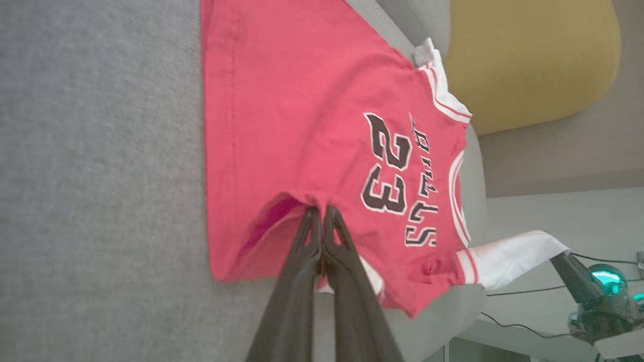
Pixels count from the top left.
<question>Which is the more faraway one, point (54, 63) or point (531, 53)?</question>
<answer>Point (531, 53) is more distant.</answer>
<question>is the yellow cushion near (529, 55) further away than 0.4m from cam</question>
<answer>yes</answer>
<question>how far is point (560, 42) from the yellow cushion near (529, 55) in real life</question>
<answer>Straight line: 0.063m.</answer>
